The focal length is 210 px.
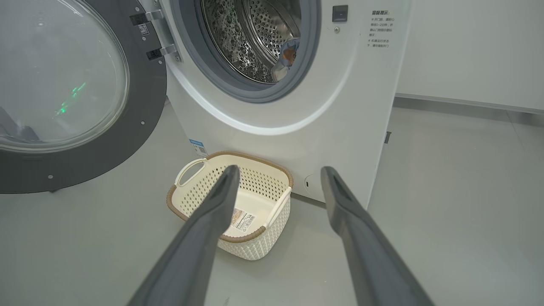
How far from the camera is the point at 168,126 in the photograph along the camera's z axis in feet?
3.630

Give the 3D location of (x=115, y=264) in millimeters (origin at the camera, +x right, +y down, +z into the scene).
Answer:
(-408, 263, 539)

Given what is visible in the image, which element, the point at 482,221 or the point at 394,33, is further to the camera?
the point at 482,221

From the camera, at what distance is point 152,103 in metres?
0.486

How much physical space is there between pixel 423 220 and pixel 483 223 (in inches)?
5.62

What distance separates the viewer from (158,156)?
904 mm

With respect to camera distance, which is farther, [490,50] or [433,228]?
[490,50]

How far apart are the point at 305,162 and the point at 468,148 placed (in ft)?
2.097

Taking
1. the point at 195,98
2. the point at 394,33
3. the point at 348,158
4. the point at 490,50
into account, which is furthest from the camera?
the point at 490,50

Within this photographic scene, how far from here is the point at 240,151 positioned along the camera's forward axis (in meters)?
0.597

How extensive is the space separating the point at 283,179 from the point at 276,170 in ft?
0.093

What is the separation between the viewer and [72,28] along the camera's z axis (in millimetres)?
341

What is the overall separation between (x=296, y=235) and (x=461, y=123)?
2.739ft

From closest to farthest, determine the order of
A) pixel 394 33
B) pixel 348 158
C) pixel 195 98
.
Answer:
pixel 394 33
pixel 348 158
pixel 195 98

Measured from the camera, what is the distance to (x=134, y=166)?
34.35 inches

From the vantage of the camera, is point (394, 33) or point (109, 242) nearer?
point (394, 33)

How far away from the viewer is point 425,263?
0.456m

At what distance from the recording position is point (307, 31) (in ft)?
1.123

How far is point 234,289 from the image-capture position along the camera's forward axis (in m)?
0.465

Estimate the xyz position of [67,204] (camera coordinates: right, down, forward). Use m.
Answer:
(-0.733, 0.144, 0.736)

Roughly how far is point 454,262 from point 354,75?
46.9 centimetres

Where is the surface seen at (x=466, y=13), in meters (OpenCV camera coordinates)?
(0.624, -0.479, 0.635)

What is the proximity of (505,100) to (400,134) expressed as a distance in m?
0.383
